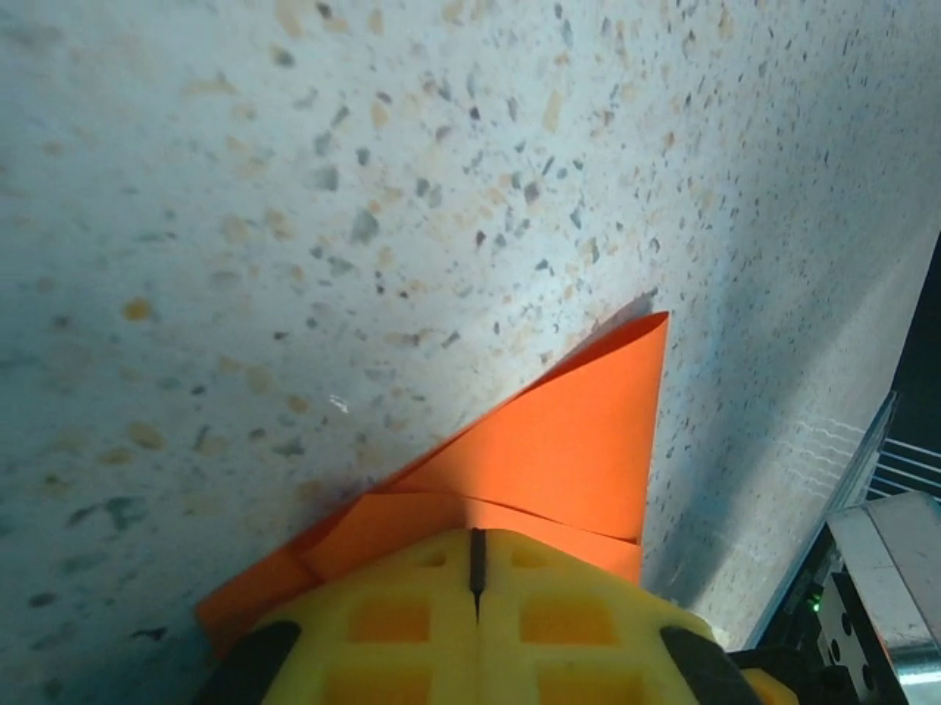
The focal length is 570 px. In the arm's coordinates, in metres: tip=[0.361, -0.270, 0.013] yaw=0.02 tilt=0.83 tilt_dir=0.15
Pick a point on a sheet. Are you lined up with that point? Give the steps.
Sheet: pixel (566, 456)
Spot straight below the gripper: (463, 552)
Offset right in the picture ≈ 0.025 m
Offset up in the picture ≈ 0.008 m
Picture right, in the arm's axes = (cos(yaw), sin(yaw)) = (cos(0.02), sin(0.02)) = (1.000, 0.020)
Picture up, in the arm's axes = (-sin(yaw), cos(yaw)) = (-0.020, 1.000)
Move = offset right * picture right + offset up * picture up = 0.025 * (1.000, 0.020) + 0.008 * (-0.020, 1.000) = (0.025, 0.009) m
Goal = tip + move = (0.361, -0.270) + (0.025, 0.009) = (0.386, -0.261) m
Length of the move = sqrt(0.025^2 + 0.009^2) = 0.027 m
Lined up (within 0.02 m)? 0.027 >= 0.02, so no
